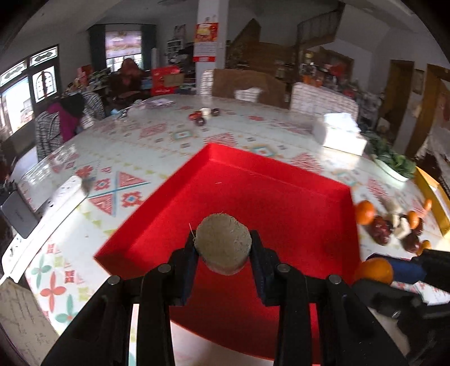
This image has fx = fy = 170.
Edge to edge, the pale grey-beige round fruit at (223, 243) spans 3.7 centimetres.
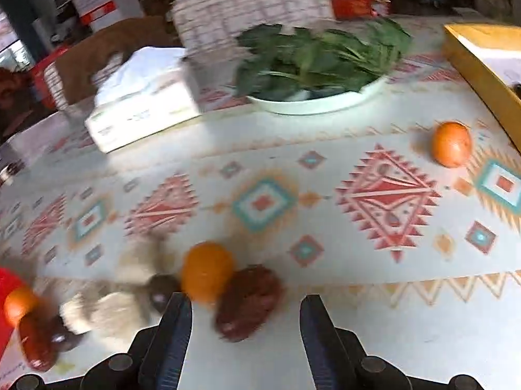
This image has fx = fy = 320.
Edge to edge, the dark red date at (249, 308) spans 2.9 centimetres.
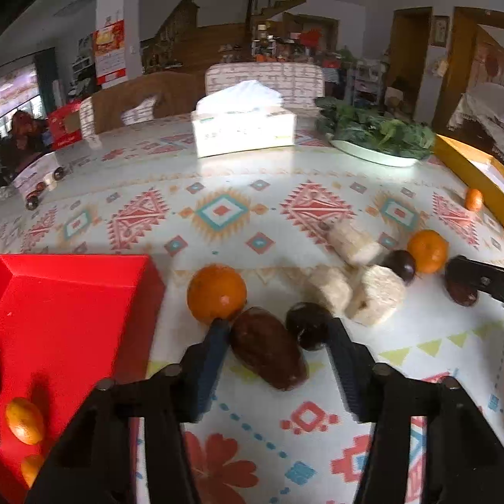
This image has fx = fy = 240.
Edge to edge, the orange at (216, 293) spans 3.4 centimetres.
